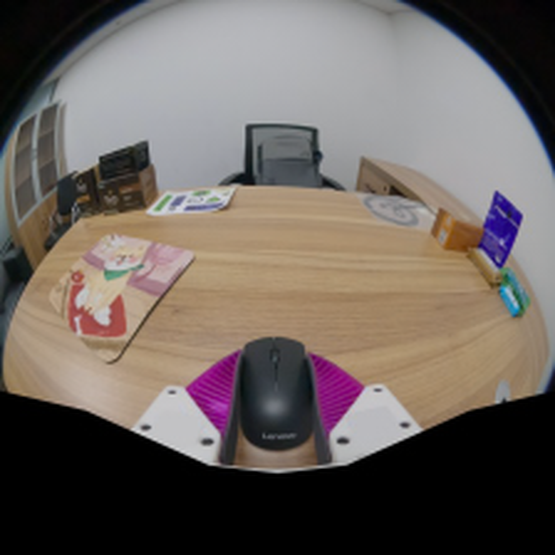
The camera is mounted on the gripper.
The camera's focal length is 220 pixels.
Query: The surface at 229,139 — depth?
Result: 135.8 centimetres
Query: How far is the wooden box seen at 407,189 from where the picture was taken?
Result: 72.2 centimetres
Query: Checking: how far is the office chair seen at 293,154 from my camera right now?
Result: 101.0 centimetres
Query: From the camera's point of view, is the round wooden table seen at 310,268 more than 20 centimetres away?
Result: yes
